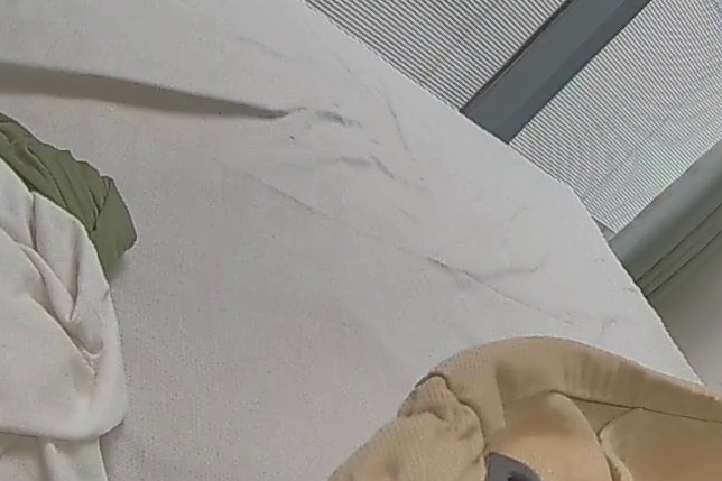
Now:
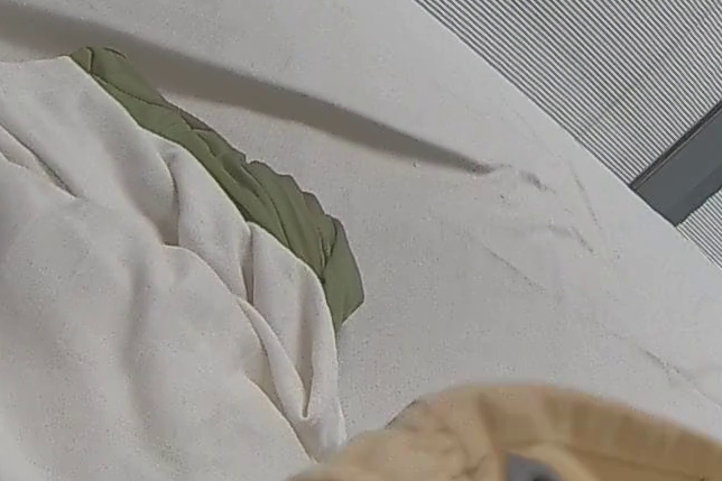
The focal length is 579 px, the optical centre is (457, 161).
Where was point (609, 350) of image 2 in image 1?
[392, 261]
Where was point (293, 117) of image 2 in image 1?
[86, 95]
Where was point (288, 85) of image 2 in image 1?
[80, 68]
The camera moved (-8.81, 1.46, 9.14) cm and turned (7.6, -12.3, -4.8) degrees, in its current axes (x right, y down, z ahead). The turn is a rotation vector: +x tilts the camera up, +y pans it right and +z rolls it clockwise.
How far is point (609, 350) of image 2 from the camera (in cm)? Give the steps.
Match in image 1: (392, 261)
Lens distortion: too large to triangulate
Depth: about 49.5 cm
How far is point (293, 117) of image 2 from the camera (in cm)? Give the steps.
Match in image 1: (86, 95)
Lens distortion: too large to triangulate
Depth: about 38.1 cm
